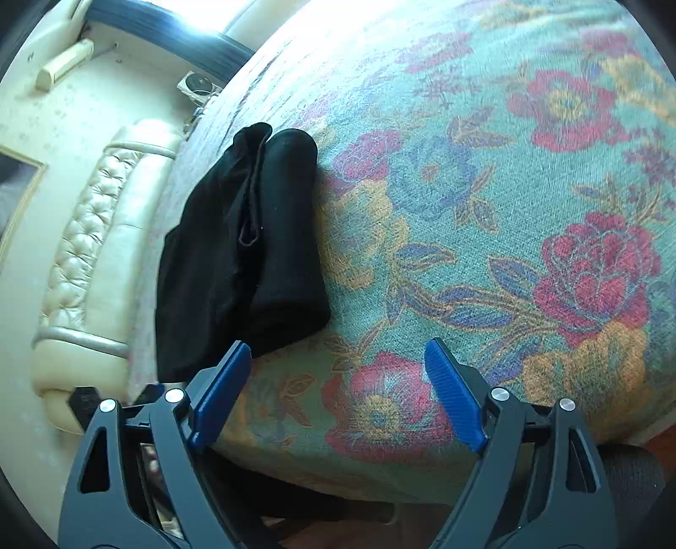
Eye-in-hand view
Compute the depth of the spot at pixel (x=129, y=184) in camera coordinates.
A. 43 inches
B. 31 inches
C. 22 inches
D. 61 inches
A
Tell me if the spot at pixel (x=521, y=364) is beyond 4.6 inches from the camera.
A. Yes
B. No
B
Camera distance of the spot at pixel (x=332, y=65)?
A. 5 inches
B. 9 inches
B
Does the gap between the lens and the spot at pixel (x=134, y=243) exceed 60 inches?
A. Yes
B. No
B
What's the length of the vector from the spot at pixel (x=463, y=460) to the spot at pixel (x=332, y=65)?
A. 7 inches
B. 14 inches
B
